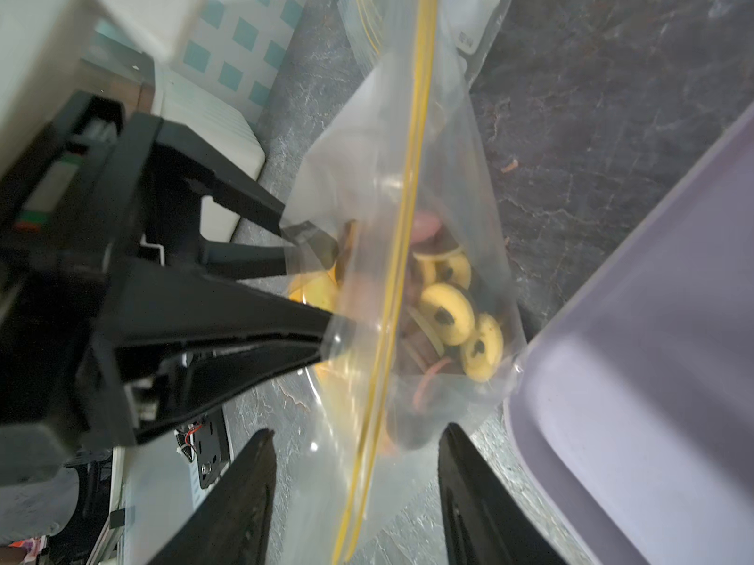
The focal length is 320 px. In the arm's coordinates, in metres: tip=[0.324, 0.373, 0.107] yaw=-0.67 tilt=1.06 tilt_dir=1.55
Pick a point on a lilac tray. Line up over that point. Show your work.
Lilac tray: at (659, 407)
Where the gripper would land: (493, 426)
Offset right in the image ≈ 0.063 m
Offset up in the image ≈ 0.012 m
Image right, in the arm's axes = (cos(yaw), sin(yaw)) = (cos(-0.67), sin(-0.67)) = (0.784, -0.621)
Image up, in the arm's axes = (-sin(yaw), cos(yaw)) = (0.621, 0.784)
Move = offset right × image right + offset up × image up = 0.063 × (0.784, -0.621) + 0.012 × (0.621, 0.784) = (0.057, -0.030) m
New position = tip + move = (0.324, 0.373) + (0.057, -0.030) = (0.381, 0.343) m
Distance to move = √(0.057² + (-0.030)²) = 0.064 m
Lined up before the move (within 0.02 m)? 0.064 ≥ 0.02, so no
